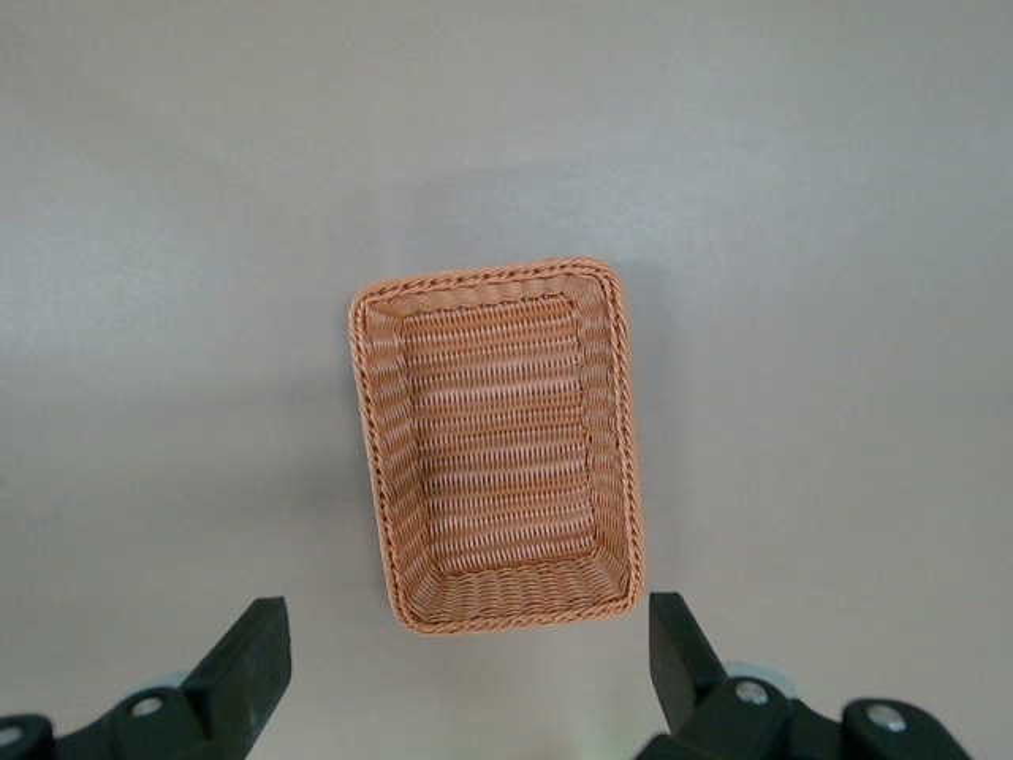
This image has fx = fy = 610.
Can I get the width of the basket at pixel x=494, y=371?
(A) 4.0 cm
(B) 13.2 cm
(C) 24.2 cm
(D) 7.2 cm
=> C
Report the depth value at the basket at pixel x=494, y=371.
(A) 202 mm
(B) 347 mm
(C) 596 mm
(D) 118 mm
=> C
